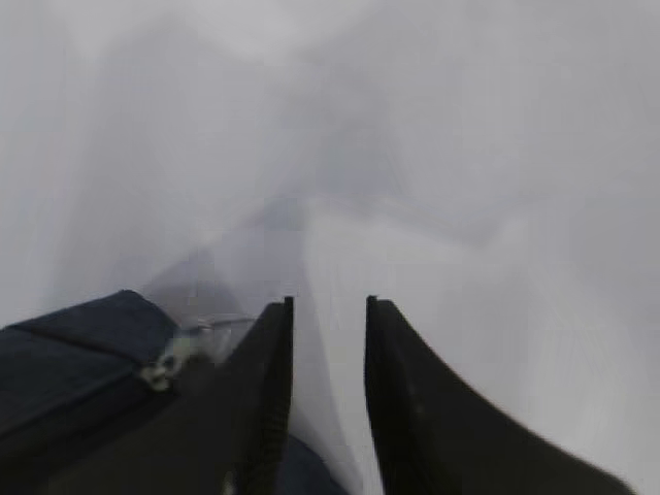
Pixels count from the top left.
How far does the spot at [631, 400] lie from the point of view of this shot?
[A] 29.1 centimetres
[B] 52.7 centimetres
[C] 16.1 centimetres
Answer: [C] 16.1 centimetres
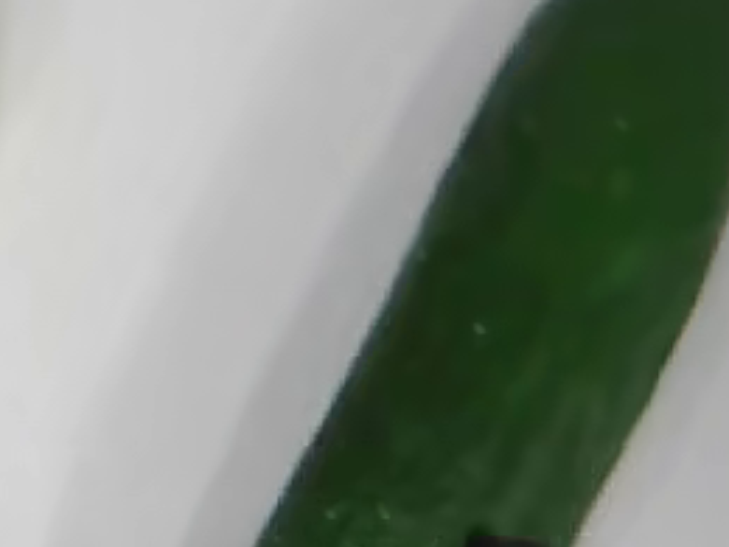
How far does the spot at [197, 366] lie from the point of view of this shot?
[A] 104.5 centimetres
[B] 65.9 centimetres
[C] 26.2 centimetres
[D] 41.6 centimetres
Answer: [C] 26.2 centimetres
